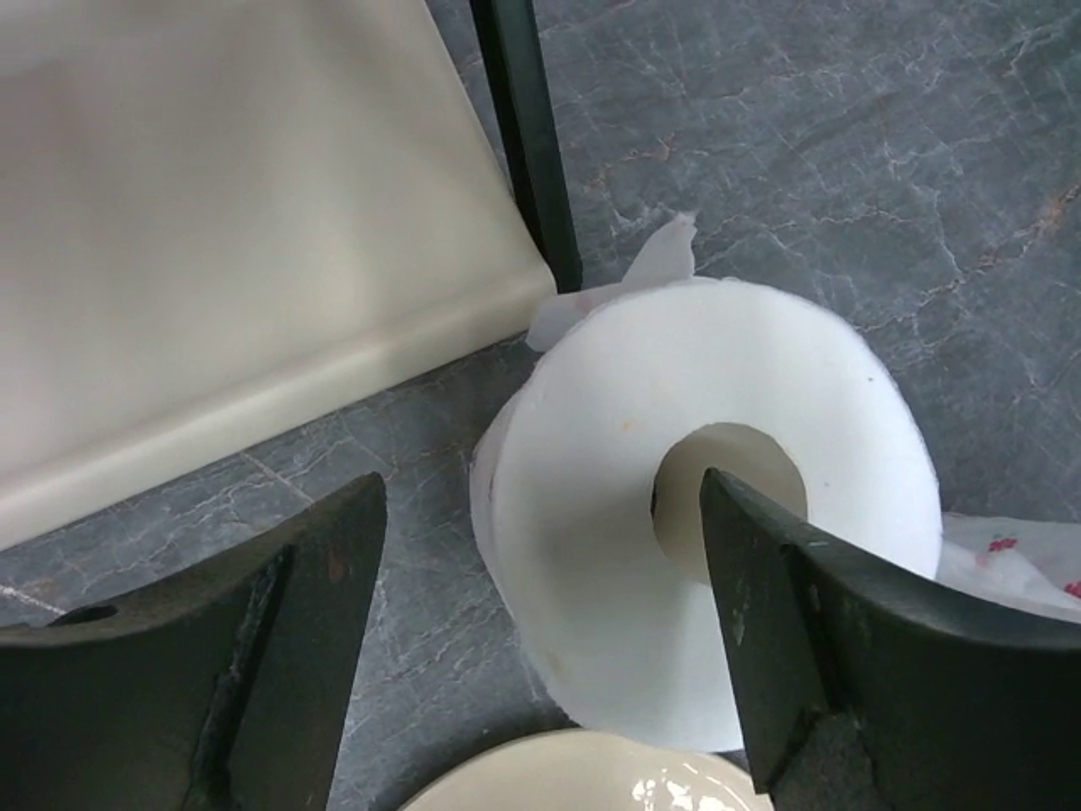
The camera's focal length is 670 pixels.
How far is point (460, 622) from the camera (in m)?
0.249
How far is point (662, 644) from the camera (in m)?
0.145
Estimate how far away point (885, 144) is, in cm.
30.2
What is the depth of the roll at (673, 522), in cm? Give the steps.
True size ≈ 10.8 cm
Opposite edges: (527, 652), (869, 348)
Apparent size = √((869 - 527)² + (652 - 348)²) = 458 px
Depth = focal length × true size / apparent size = 670 × 10.8 / 458 = 15.8 cm
